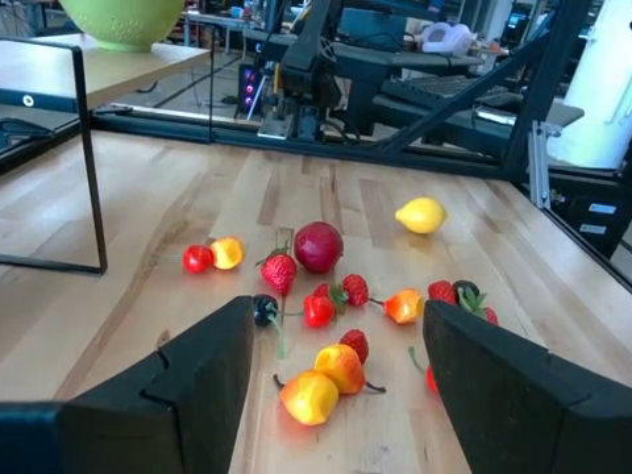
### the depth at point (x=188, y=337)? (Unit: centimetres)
Roughly 8.0 centimetres

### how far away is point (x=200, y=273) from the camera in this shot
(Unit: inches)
Roughly 15.5 inches

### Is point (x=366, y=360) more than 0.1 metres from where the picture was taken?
Yes

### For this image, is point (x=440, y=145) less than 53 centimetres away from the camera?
No

